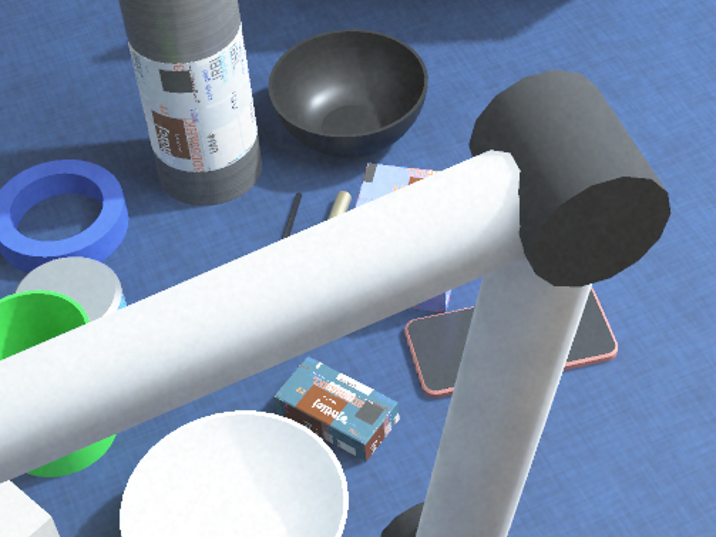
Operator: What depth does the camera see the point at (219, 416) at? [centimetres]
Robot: 100.3 centimeters
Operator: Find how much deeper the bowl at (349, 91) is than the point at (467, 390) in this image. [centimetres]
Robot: 59.6 centimeters
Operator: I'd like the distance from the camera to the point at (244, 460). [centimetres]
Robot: 101.7 centimeters
